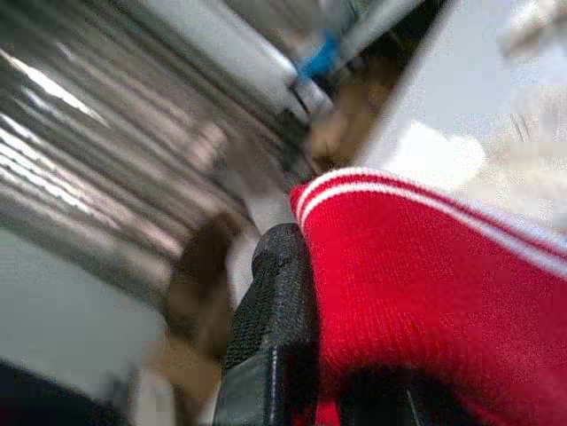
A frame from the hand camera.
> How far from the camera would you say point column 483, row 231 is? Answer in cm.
about 8.2 centimeters
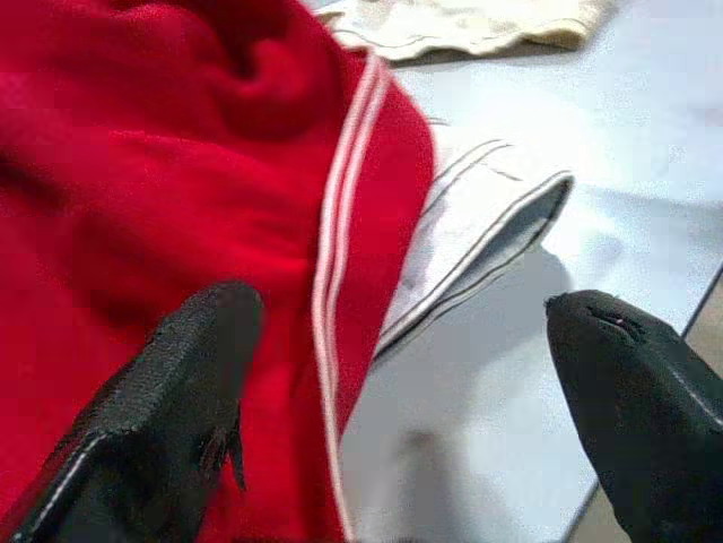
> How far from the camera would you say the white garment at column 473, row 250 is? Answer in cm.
about 16.4 centimeters
